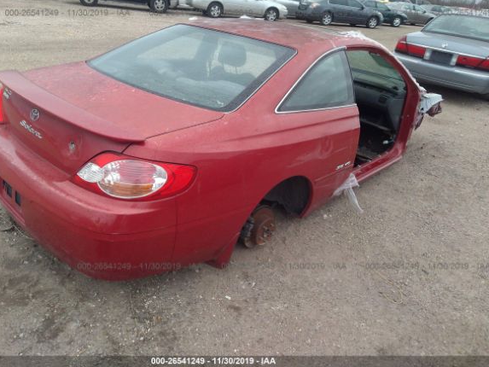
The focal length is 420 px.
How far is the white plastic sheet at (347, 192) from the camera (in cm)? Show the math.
Opposite edges: (333, 192), (363, 211)
True span ≈ 29.3 cm
Apparent span = √((363 − 333)² + (211 − 192)²) = 36 px
Distance = focal length × true span ÷ apparent span = 420 × 29.3 ÷ 36 = 341.8 cm
